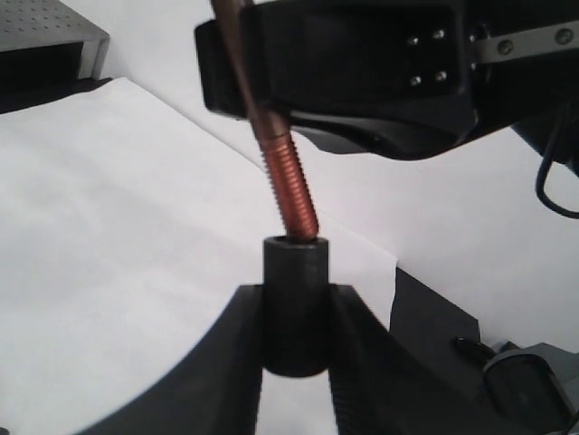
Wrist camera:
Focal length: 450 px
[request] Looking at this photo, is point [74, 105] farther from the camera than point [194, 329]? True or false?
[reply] True.
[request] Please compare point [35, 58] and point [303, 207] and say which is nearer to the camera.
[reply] point [303, 207]
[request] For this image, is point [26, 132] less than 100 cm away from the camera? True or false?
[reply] True.
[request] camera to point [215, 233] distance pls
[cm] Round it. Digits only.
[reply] 59
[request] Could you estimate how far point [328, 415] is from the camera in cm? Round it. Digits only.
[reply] 46
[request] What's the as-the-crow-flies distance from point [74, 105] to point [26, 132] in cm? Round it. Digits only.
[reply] 11
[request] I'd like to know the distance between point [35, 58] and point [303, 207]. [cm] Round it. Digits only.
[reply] 66
